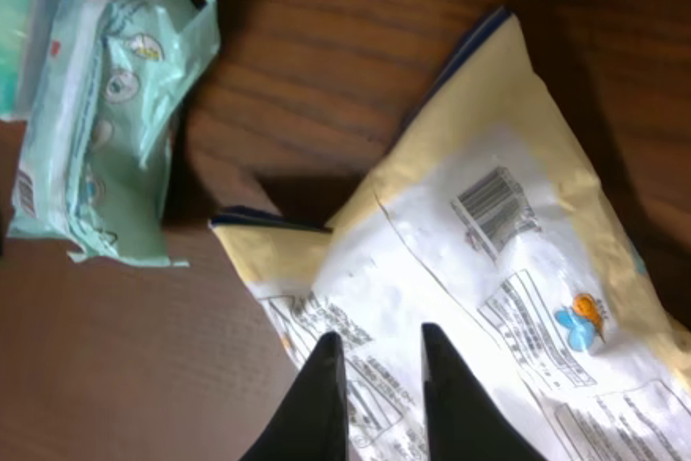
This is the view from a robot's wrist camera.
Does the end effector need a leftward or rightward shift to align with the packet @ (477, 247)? Looks like right.
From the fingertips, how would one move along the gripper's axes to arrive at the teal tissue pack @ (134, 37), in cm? Approximately 7.3 centimetres to the left, 4.7 centimetres up and 9.2 centimetres forward.
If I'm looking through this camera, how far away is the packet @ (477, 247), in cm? I'd estimate 15.5 centimetres.
